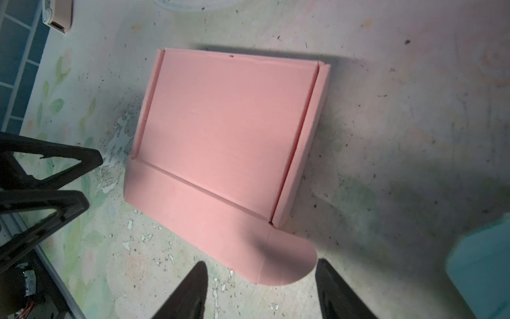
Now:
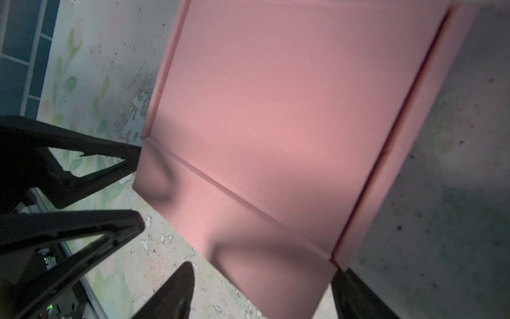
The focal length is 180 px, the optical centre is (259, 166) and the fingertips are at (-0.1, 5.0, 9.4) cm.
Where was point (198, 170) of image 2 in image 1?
[178, 177]
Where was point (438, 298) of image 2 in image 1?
[340, 252]
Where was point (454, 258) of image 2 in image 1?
[347, 222]
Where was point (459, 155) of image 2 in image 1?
[345, 153]
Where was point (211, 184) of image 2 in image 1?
[189, 186]
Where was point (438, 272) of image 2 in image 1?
[338, 234]
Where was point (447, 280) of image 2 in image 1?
[344, 238]
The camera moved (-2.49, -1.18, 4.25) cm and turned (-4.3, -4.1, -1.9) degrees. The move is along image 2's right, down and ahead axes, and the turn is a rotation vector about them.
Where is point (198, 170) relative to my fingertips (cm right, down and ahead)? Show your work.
Same point in image 1: (178, 177)
Lens distortion: small
Corrected for the turn = (178, 177) rotated by (4.3, 4.1, 1.9) degrees = (193, 161)
Shift in y = 161 − 170 = -9 px, too small to triangulate
Depth by eye ≈ 10.8 cm
Right of the camera = (x − centre x) × depth / focal length = (198 − 259) × 10.8 / 180 = -3.7 cm
Down from the camera = (y − centre y) × depth / focal length = (170 − 166) × 10.8 / 180 = 0.2 cm
Offset = (right, down, depth) − fingertips = (-3.7, 0.2, 10.8) − (-0.1, 5.0, 9.4) = (-3.6, -4.8, 1.4) cm
Between the fingers? no
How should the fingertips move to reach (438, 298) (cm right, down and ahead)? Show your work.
Same point in image 1: (340, 252)
Lens distortion: small
Corrected for the turn = (340, 252) rotated by (4.3, 4.1, 1.9) degrees = (350, 241)
Shift in x = 350 − 438 = -88 px
Pixels from centre = 350 − 259 = 91 px
Depth = (focal length × move right − pixels from centre × move ahead) / shift = (180 × (-2.49) − 91 × 4.25) / (-88) = (-448.2 − 386.75) / (-88) = -834.95 / (-88) = 9.5 cm
Right of the camera ≈ 9.5 cm
Down from the camera ≈ 6.5 cm
Offset = (right, down, depth) − fingertips = (9.5, 6.5, 9.5) − (-0.1, 5.0, 9.4) = (9.6, 1.5, 0.1) cm
Between the fingers? no
